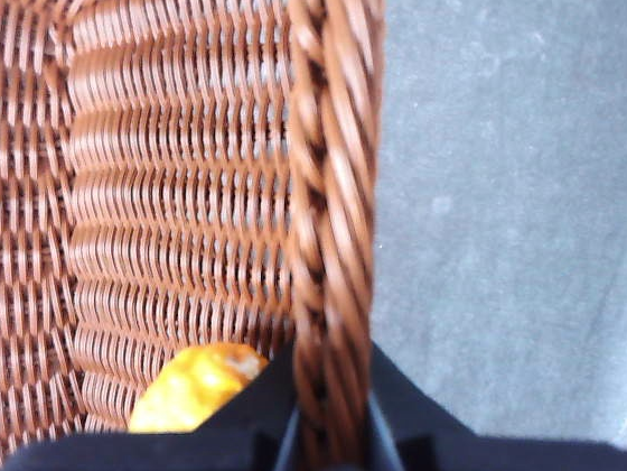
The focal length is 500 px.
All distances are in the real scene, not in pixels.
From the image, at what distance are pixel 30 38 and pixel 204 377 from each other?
172mm

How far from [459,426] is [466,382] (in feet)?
0.590

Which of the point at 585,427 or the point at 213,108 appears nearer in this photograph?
the point at 213,108

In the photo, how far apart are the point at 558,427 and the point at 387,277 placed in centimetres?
10.9

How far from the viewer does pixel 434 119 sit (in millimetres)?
290

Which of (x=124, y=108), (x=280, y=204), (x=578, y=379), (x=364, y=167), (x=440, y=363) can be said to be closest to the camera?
(x=364, y=167)

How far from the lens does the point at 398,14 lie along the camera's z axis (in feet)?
1.046

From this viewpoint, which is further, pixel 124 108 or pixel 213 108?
pixel 124 108

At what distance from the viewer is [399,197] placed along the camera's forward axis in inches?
11.36

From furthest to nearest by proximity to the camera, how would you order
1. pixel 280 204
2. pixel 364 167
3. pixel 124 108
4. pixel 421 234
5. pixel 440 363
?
pixel 421 234
pixel 440 363
pixel 124 108
pixel 280 204
pixel 364 167

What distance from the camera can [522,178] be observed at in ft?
0.853

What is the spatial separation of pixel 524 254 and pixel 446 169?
0.063 meters

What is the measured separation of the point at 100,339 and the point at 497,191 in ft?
0.670

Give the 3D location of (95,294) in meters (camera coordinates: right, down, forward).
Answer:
(-0.091, 0.025, 0.218)

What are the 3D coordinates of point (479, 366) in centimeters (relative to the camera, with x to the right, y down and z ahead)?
(8.3, 6.5, 24.9)

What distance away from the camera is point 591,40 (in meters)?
0.260

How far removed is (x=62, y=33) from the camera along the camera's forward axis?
8.84 inches

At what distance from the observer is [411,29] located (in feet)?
1.022

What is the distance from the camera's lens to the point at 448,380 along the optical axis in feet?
0.832

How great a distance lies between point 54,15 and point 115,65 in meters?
0.044

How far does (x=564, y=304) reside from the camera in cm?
23.8

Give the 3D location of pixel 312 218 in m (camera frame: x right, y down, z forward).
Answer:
(0.000, -0.003, 0.089)

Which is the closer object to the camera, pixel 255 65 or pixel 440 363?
pixel 255 65
